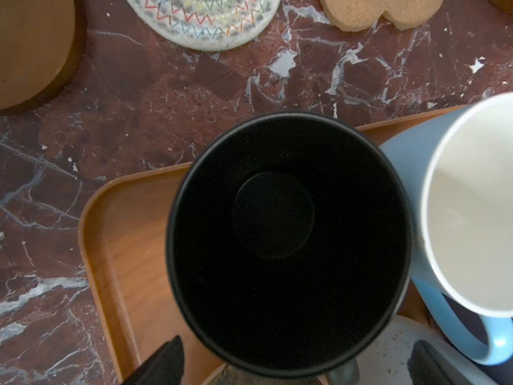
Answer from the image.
The tray at (121, 247): nearer than 90 mm to the end effector's fingertips? (Y/N)
Answer:
N
how far till the fingertips are even with the black mug at (286, 238)
Report lengths in mm. Number only.
Answer:
96
Where does the black mug at (286, 238) sit laterally compared with the fingertips, in mm? Number only. Positive means right.
Answer:
-4
